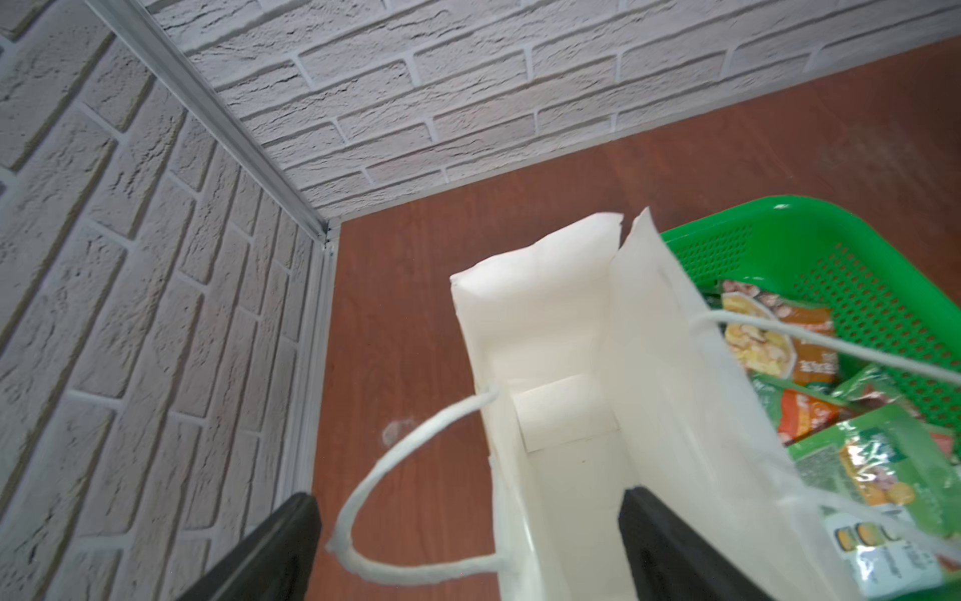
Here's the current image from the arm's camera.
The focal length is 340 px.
[INFO] jaw tips to the bag at pixel [585, 418] forward along the gripper's axis: 22 centimeters
[INFO] the packet at pixel [866, 447] separation from fingertips: 39 centimeters
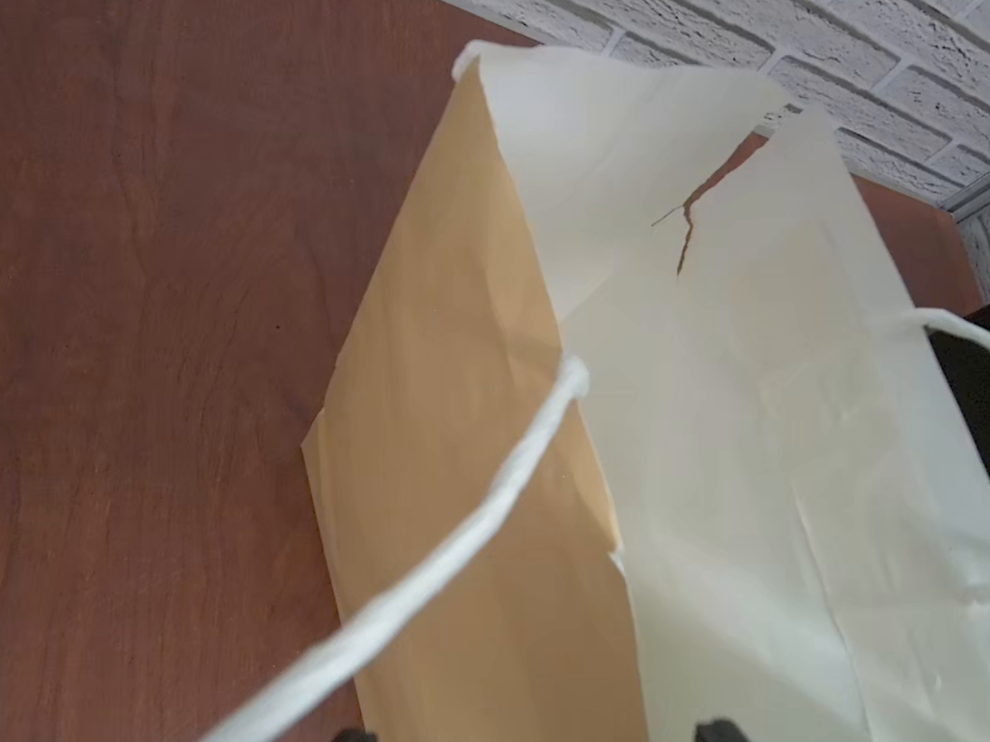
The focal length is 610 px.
[INFO] jaw tips to the bag at pixel [822, 569] forward along the gripper's axis: 10 centimeters
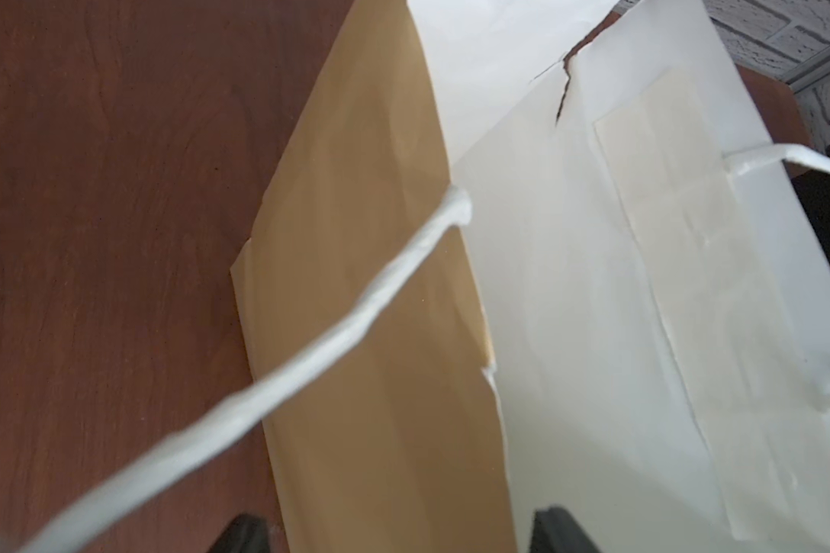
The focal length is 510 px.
[INFO] jaw tips to the bag at pixel [708, 353] forward along the gripper's axis: 9 centimeters
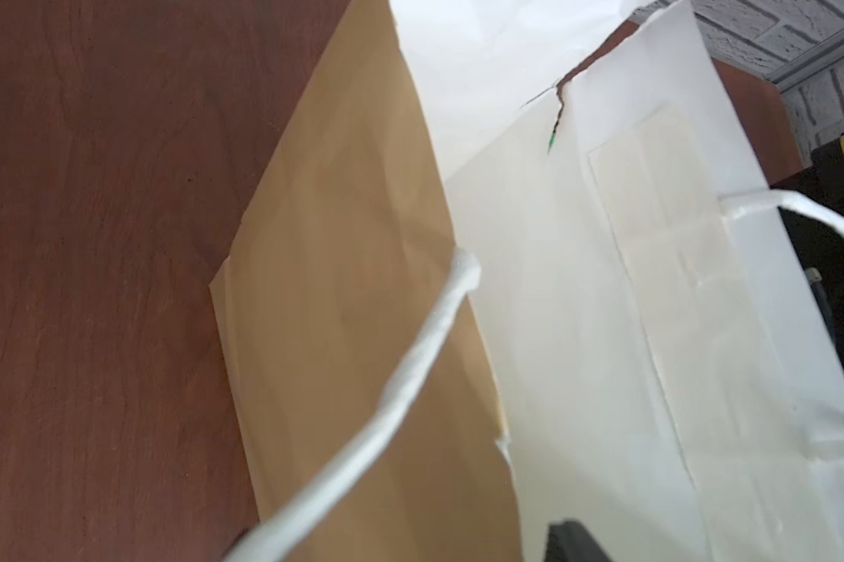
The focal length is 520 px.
[INFO] jaw tips to the bag at pixel [712, 510] forward along the gripper's axis: 6 centimeters
